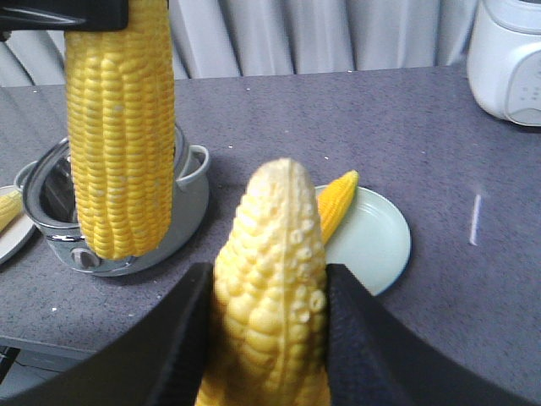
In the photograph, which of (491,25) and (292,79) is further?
(292,79)

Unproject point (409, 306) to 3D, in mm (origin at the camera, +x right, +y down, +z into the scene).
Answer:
(159, 136, 485)

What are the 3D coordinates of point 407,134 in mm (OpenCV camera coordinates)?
(223, -88, 692)

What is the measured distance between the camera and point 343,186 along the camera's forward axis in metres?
0.583

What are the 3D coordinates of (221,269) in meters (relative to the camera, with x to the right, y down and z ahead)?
(-0.014, 0.023, 0.118)

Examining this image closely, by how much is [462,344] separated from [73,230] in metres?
0.461

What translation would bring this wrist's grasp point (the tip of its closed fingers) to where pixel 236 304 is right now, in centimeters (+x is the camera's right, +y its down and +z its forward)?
(-0.9, 0.1, -1.0)

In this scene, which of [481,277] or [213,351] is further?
[481,277]

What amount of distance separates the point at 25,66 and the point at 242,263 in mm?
1154

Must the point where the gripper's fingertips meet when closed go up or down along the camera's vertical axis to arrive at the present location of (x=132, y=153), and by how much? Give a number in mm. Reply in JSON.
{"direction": "up", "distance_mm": 46}

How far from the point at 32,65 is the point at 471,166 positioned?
1.011 meters

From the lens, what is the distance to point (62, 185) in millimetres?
635

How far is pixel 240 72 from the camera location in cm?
93.9

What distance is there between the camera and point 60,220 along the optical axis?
0.579m

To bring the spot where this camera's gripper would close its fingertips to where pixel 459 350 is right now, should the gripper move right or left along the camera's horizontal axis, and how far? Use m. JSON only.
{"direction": "right", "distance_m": 0.196}

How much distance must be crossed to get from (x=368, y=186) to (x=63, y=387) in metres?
0.598

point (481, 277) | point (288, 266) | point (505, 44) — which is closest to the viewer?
point (288, 266)

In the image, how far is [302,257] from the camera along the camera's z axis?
11.1 centimetres

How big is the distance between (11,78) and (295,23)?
76.1 cm

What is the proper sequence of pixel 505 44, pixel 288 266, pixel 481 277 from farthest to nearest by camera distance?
pixel 505 44 > pixel 481 277 > pixel 288 266

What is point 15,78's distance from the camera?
1.087m

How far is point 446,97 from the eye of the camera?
73.1 cm

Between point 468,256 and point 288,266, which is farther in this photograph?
point 468,256

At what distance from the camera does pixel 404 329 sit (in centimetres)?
8.4

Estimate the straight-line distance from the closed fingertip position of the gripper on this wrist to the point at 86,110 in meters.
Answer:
0.119

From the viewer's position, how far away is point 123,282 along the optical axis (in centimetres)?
59.6

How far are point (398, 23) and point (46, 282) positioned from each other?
75.3 cm
